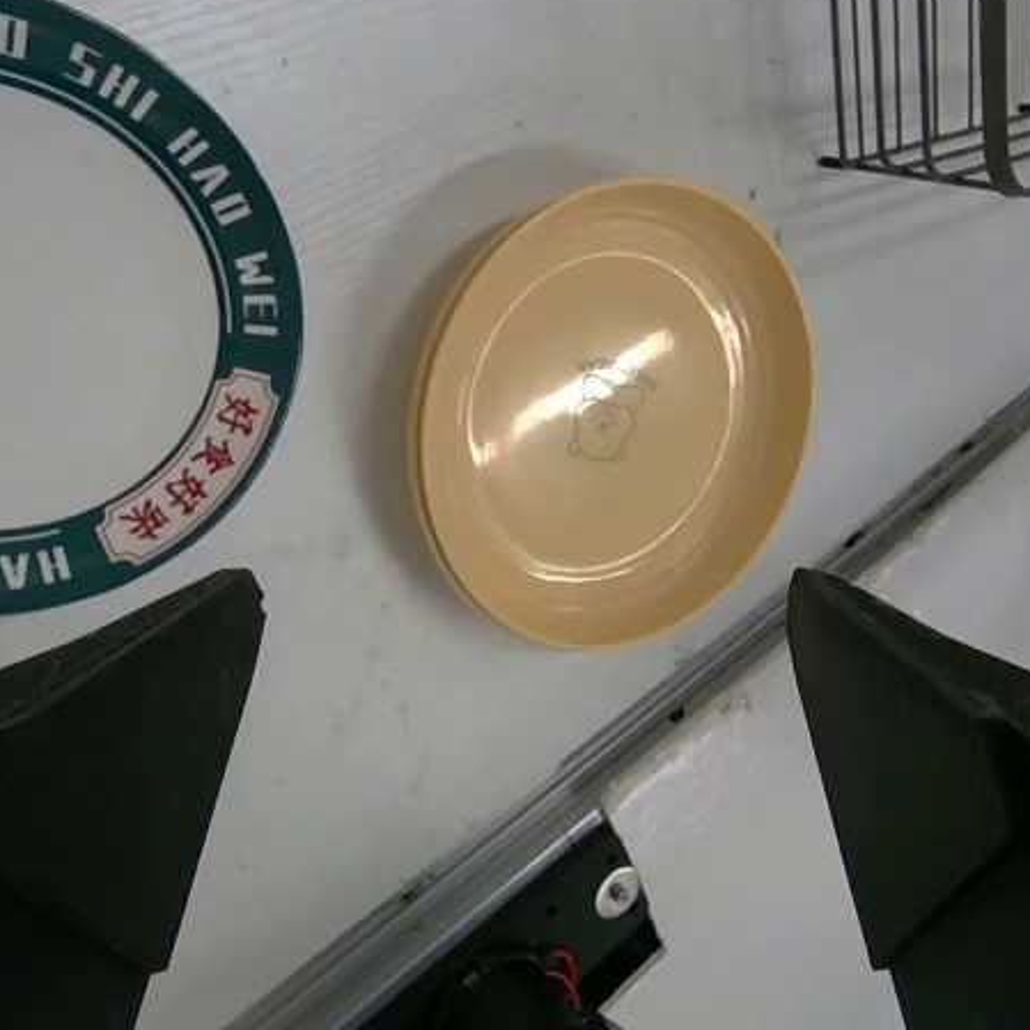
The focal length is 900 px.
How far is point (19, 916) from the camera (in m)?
0.09
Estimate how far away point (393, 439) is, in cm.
35.2
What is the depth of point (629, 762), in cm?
46.4
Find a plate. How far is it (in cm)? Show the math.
Pixel: (615, 400)
Endpoints: (614, 182), (614, 643)
Apparent size = 643 - 182 = 461 px
Actual size ≈ 19.6 cm
Depth = focal length · actual size / apparent size = 900 · 19.6 / 461 = 38.3 cm
